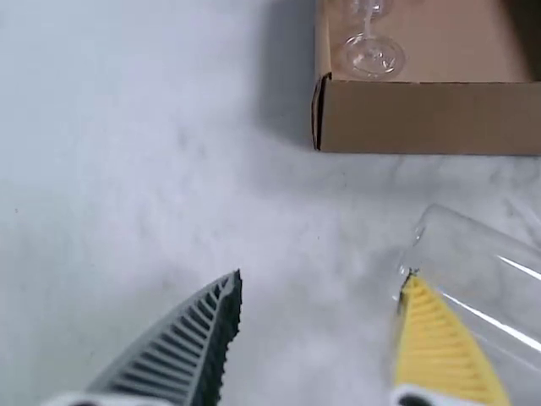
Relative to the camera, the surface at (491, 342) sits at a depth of 15 centimeters.
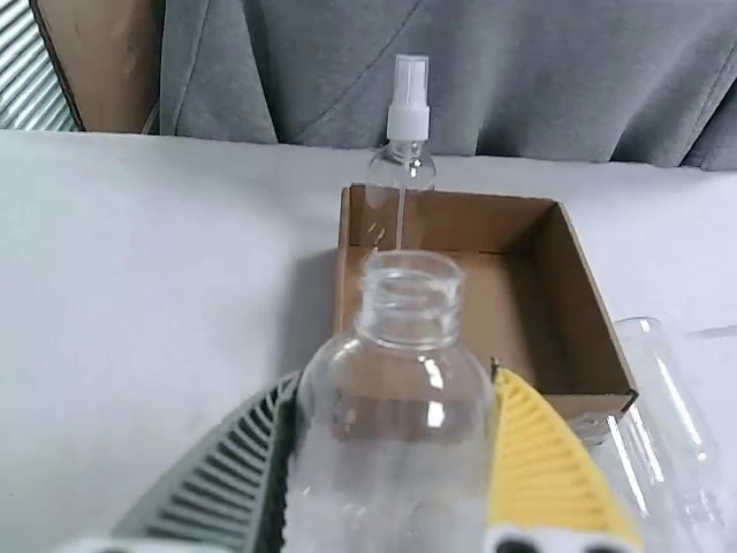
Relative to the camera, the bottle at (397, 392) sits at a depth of 10 centimeters.
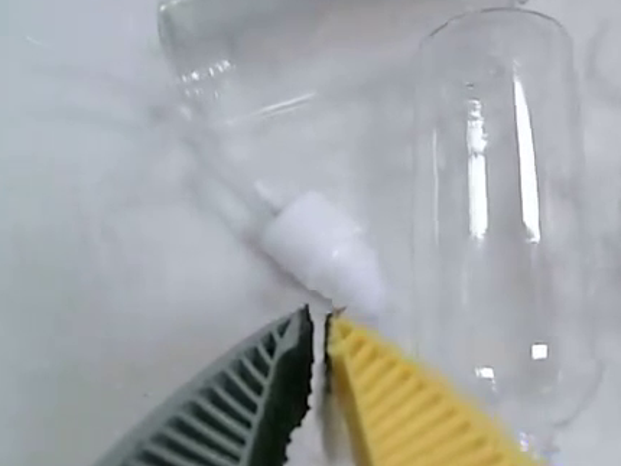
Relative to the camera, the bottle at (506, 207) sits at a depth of 18 centimeters.
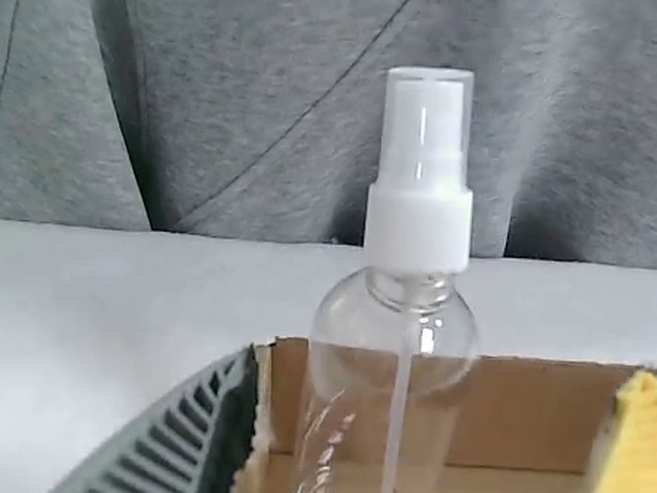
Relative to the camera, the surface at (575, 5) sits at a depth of 29 centimeters.
